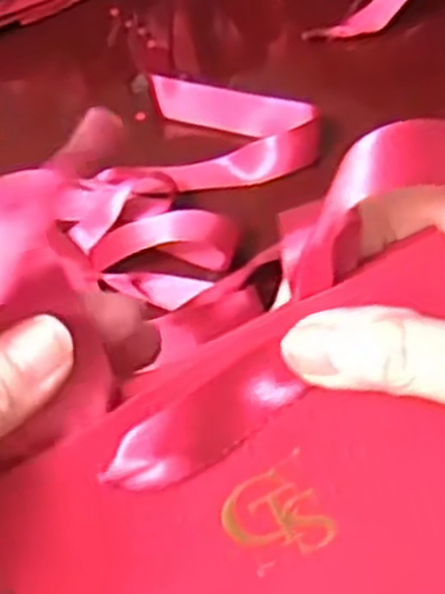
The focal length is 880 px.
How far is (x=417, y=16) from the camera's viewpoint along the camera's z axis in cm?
63.7

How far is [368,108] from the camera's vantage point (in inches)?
26.55

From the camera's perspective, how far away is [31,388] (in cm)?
20.0

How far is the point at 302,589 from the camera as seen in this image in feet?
0.794

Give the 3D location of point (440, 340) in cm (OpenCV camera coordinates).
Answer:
(5.1, 1.1, 20.8)

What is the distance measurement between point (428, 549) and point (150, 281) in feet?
0.703

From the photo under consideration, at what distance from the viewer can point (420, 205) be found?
0.223 metres

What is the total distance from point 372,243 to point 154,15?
46.7 cm

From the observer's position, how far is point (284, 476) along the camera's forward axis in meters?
0.233

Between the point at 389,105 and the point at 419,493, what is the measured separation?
471 mm

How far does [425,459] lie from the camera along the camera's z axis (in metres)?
0.241

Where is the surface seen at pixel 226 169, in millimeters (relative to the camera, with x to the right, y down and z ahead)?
(2, -65, 472)

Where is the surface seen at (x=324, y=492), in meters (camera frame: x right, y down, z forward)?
(0.028, 0.054, 0.237)

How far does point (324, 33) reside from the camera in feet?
1.848

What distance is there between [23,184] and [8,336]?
0.113ft

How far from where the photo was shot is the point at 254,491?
233mm

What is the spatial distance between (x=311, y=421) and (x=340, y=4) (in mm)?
489
